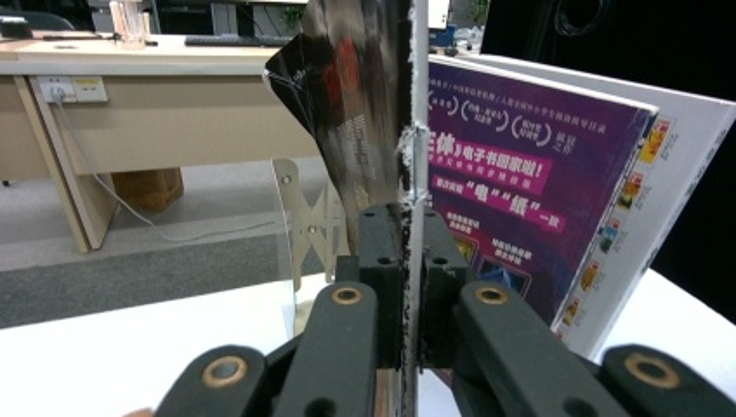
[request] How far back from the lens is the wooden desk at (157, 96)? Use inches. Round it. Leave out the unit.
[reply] 51
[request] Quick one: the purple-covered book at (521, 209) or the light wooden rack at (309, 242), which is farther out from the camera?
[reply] light wooden rack
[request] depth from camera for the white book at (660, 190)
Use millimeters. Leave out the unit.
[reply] 245
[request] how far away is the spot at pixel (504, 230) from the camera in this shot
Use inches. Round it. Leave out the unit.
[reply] 10
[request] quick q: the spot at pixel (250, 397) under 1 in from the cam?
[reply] No.
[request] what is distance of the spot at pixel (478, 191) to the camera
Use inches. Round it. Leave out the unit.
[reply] 11
